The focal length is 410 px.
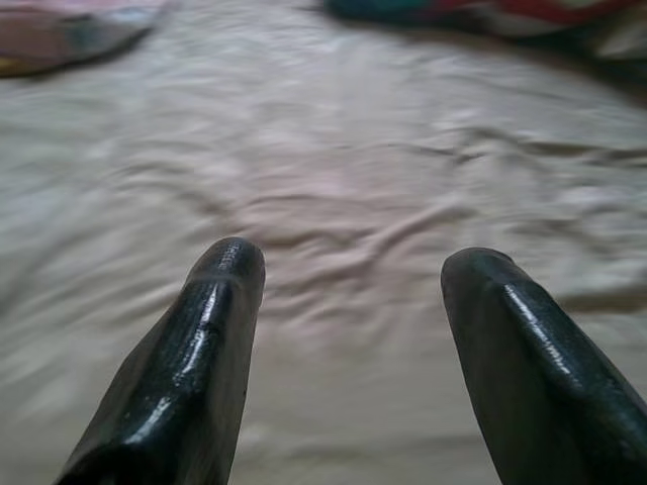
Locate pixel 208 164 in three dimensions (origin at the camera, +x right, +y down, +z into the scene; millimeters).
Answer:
(-131, -89, 463)

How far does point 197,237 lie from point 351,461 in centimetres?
23.1

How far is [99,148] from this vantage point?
45.0 cm

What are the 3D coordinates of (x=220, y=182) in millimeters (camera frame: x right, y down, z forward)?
(-113, -65, 443)

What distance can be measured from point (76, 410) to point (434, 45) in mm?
886

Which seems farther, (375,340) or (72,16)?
(72,16)

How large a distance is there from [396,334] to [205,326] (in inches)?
11.55

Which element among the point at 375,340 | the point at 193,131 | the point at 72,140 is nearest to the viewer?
the point at 375,340

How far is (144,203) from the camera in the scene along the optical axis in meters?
0.400

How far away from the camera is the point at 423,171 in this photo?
52.3 cm

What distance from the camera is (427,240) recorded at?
429 mm

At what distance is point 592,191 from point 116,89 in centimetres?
66.3

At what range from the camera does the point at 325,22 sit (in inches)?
34.04

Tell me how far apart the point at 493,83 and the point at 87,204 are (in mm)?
740

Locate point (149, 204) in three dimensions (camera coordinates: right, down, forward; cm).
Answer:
(-17.2, -3.7, 40.0)

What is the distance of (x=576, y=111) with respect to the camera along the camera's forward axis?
2.532 ft

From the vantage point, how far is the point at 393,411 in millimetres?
291

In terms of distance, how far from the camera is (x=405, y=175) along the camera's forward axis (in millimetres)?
510

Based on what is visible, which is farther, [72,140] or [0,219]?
[72,140]

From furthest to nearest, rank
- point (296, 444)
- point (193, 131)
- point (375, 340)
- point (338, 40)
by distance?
point (338, 40), point (193, 131), point (375, 340), point (296, 444)

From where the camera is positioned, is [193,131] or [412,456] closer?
[412,456]

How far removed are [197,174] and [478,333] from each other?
413 millimetres

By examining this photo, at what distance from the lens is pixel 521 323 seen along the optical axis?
67mm
